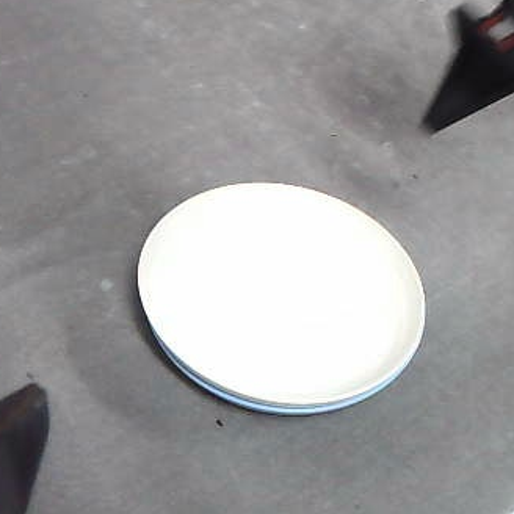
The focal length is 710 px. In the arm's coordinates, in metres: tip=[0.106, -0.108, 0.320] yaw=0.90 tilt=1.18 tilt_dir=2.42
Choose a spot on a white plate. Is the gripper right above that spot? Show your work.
White plate: pixel (279, 295)
Spot straight below the gripper: below the picture
Error right in the picture ≈ 0.007 m
Error up in the picture ≈ 0.276 m
Picture right, in the arm's axes = (cos(yaw), sin(yaw)) = (cos(0.90), sin(0.90)) = (0.622, 0.783)
Picture up, in the arm's axes = (-sin(yaw), cos(yaw)) = (-0.783, 0.622)
Move = error right · picture right + error up · picture up = 0.007 · (0.622, 0.783) + 0.276 · (-0.783, 0.622) = (-0.212, 0.177) m
Goal = tip + move = (0.106, -0.108) + (-0.212, 0.177) = (-0.106, 0.069) m
Length of the move = √((-0.212)² + 0.177²) = 0.276 m
Lined up (within 0.02 m)? 0.276 ≥ 0.02, so no
